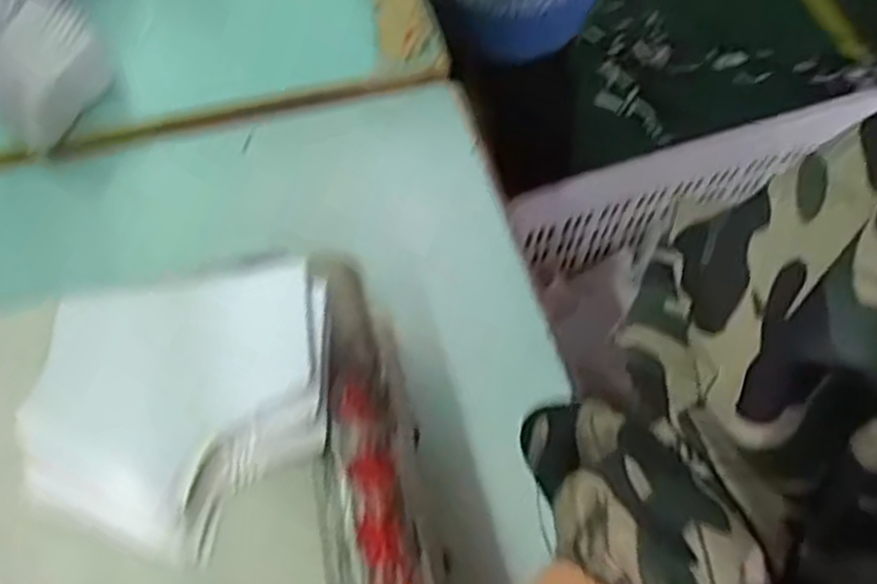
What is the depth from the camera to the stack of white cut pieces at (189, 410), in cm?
38.1
